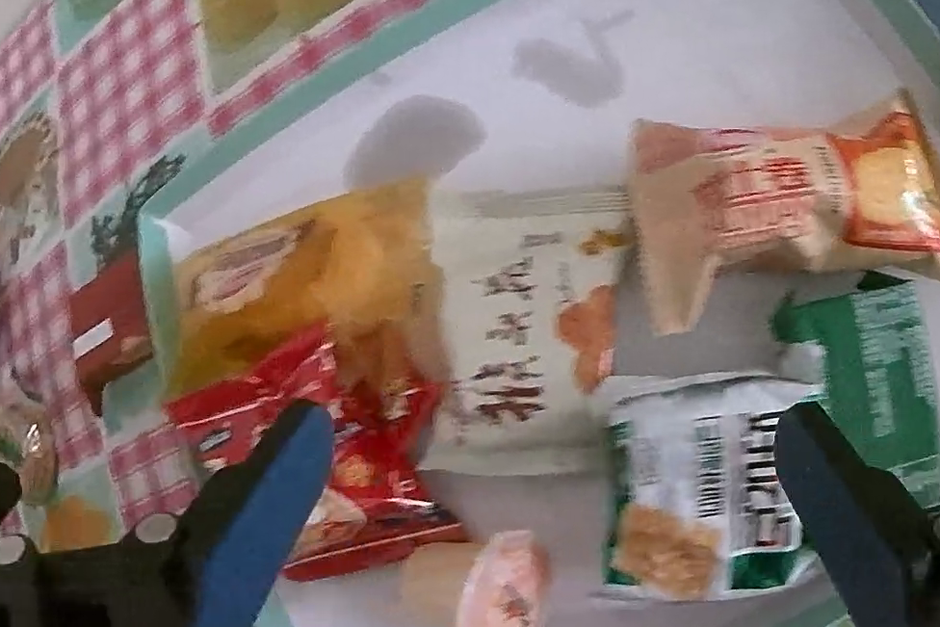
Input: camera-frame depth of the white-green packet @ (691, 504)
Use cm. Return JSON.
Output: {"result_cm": 13.4}
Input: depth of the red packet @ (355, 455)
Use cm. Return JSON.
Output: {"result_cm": 16.1}
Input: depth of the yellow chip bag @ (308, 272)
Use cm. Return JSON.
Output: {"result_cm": 15.6}
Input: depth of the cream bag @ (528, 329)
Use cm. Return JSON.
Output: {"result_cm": 16.1}
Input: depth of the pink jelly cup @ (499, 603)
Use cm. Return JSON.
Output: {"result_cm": 13.9}
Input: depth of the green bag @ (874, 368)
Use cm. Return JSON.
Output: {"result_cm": 13.7}
